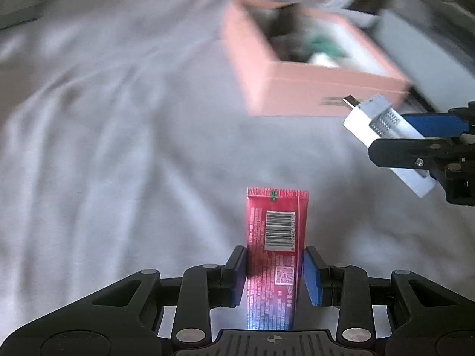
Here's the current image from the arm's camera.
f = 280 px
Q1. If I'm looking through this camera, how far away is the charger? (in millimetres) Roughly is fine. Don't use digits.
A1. One hundred sixty-eight millimetres.

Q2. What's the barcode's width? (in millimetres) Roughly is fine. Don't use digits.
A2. Fifteen millimetres.

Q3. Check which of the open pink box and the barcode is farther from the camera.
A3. The open pink box.

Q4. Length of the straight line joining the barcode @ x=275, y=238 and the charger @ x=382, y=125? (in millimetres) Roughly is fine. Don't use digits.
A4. Ninety-nine millimetres.

